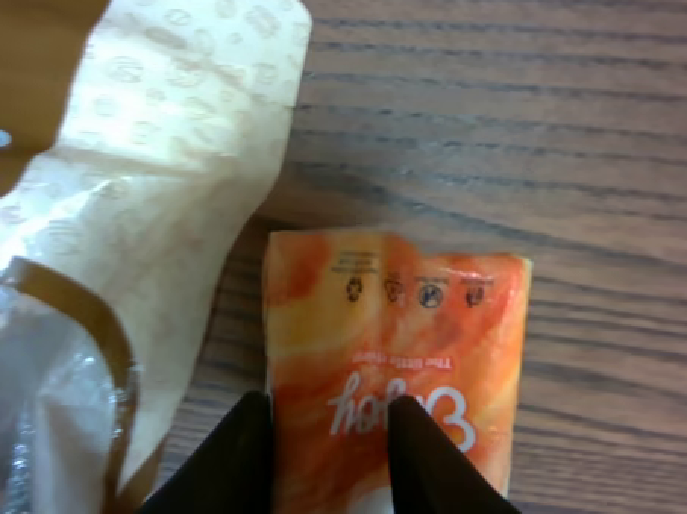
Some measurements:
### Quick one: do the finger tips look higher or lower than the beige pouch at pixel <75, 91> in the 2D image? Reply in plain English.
The finger tips are lower in the 2D image.

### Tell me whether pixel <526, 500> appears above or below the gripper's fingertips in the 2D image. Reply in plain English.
In the 2D image, pixel <526, 500> is below the gripper's fingertips.

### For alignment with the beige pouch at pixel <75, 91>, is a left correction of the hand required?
yes

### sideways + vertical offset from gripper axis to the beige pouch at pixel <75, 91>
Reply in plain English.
To line the gripper up with the beige pouch at pixel <75, 91> in its own frame, it should move 5.3 centimetres to the left and 5.7 centimetres up.

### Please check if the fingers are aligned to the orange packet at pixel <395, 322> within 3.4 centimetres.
yes

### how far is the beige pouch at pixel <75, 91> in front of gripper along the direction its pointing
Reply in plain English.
To be level with the beige pouch at pixel <75, 91>, the gripper must still advance 3.0 centimetres.

